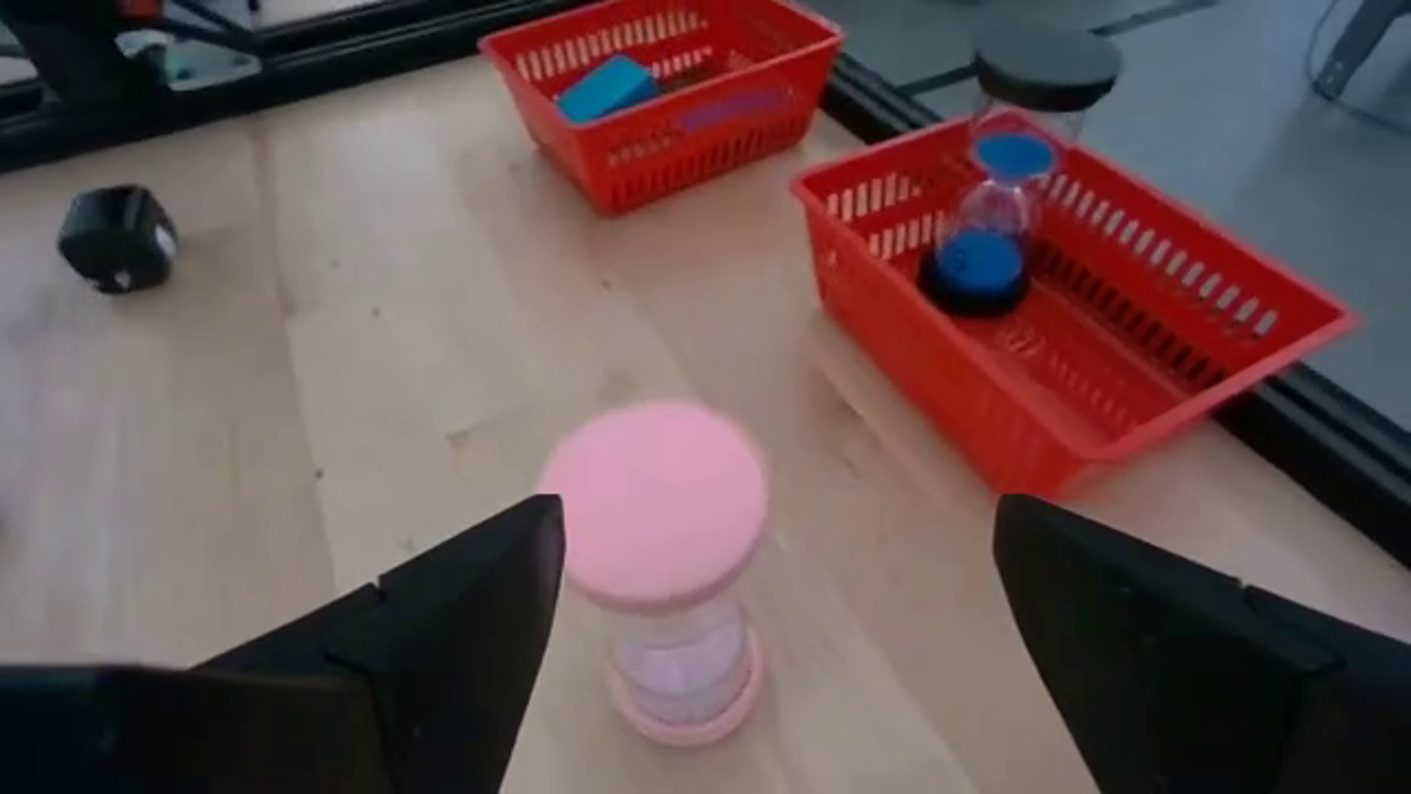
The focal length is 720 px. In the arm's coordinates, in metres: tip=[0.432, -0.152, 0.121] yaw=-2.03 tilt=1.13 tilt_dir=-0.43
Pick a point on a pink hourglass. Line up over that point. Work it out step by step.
Pink hourglass: at (658, 561)
Going straight down, the gripper lands at: (778, 765)
Offset right in the picture ≈ -0.021 m
Offset up in the picture ≈ 0.004 m
Picture right, in the arm's axes = (cos(yaw), sin(yaw)) = (cos(-2.03), sin(-2.03)) = (-0.443, -0.896)
Picture up, in the arm's axes = (-sin(yaw), cos(yaw)) = (0.896, -0.443)
Move = offset right * picture right + offset up * picture up = -0.021 * (-0.443, -0.896) + 0.004 * (0.896, -0.443) = (0.013, 0.017) m
Goal = tip + move = (0.432, -0.152) + (0.013, 0.017) = (0.445, -0.135) m
Length of the move = sqrt(0.013^2 + 0.017^2) = 0.021 m
Lined up already (within 0.02 m)? 0.021 >= 0.02, so no
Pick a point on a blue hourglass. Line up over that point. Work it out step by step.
Blue hourglass: at (984, 204)
Going straight down, the gripper lands at: (778, 765)
Offset right in the picture ≈ 0.091 m
Offset up in the picture ≈ 0.183 m
Picture right, in the arm's axes = (cos(yaw), sin(yaw)) = (cos(-2.03), sin(-2.03)) = (-0.443, -0.896)
Picture up, in the arm's axes = (-sin(yaw), cos(yaw)) = (0.896, -0.443)
Move = offset right * picture right + offset up * picture up = 0.091 * (-0.443, -0.896) + 0.183 * (0.896, -0.443) = (0.124, -0.163) m
Goal = tip + move = (0.432, -0.152) + (0.124, -0.163) = (0.556, -0.315) m
Length of the move = sqrt(0.124^2 + (-0.163)^2) = 0.205 m
Lined up already (within 0.02 m)? 0.205 >= 0.02, so no
